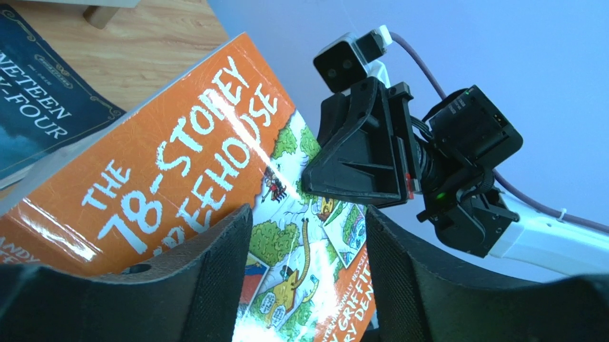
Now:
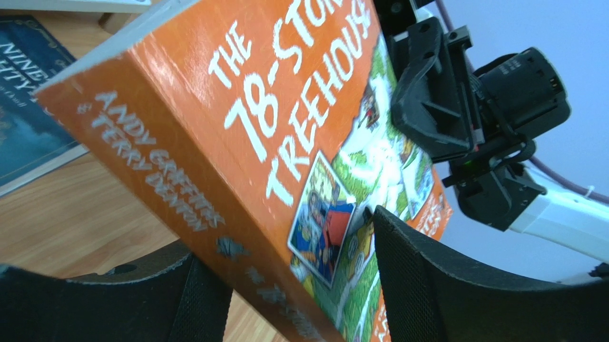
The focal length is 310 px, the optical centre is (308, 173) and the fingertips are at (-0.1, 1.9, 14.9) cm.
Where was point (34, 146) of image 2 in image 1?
[7, 151]
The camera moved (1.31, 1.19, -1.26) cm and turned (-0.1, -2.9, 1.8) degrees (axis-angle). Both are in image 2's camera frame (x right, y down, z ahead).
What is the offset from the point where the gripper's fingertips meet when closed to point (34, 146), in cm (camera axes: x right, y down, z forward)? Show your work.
Match in image 1: (7, 151)
Lens distortion: small
Corrected for the turn = (7, 151) rotated by (0.1, 2.9, -1.8) degrees = (36, 160)
Shift in y = 160 - 146 = 14 px
Pixels from centre = 160 - 173 = -13 px
Depth = (focal length * move down - pixels from centre * move ahead) / shift = (310 * 1.19 - (-13) * (-1.26)) / 14 = (368.9 - 16.38) / 14 = 352.52 / 14 = 25.2 cm
Right of the camera ≈ -22.7 cm
Down from the camera ≈ -2.3 cm
Offset = (right, down, depth) - fingertips = (-22.7, -2.3, 25.2) - (-0.1, 1.9, 14.9) = (-22.6, -4.2, 10.3) cm
Between the fingers? no
